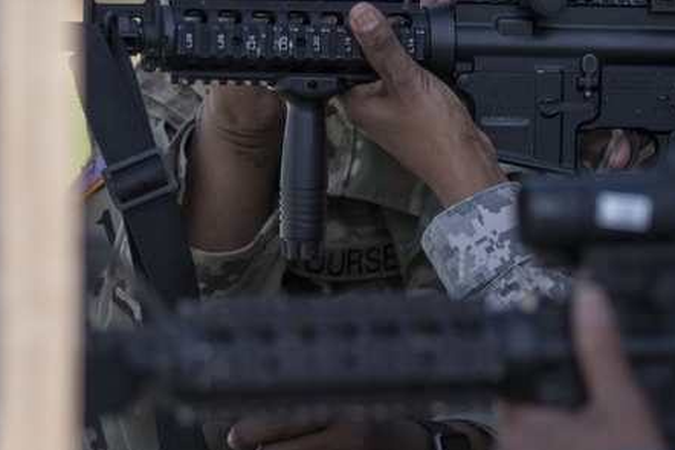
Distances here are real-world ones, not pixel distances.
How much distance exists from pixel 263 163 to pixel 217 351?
4.01 m

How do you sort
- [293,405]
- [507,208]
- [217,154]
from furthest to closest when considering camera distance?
[217,154], [507,208], [293,405]

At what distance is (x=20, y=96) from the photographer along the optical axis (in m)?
3.59

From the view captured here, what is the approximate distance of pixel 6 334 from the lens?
360 centimetres

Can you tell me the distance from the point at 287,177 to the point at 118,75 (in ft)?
1.18

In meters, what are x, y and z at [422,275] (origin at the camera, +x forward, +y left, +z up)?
(8.61, -0.17, -0.10)

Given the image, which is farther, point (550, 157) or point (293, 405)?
point (550, 157)

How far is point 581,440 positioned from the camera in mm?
4459

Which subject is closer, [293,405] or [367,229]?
[293,405]

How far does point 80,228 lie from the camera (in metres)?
8.27

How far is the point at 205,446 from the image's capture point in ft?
25.1

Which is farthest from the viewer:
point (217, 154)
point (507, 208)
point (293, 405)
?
point (217, 154)

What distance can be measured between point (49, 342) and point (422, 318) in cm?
88

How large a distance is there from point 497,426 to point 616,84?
0.70 meters

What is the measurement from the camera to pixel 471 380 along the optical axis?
14.6ft

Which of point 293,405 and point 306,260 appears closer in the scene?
point 293,405

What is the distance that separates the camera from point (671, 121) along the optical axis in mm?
7915

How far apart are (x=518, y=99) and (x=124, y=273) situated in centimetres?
100

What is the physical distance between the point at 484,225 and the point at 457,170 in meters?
0.42

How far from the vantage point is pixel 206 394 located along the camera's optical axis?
4.32 metres

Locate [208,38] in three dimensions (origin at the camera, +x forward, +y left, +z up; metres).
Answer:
(7.53, 0.23, 0.33)

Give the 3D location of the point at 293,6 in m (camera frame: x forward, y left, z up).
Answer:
(7.59, 0.08, 0.39)

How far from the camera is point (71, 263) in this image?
366cm
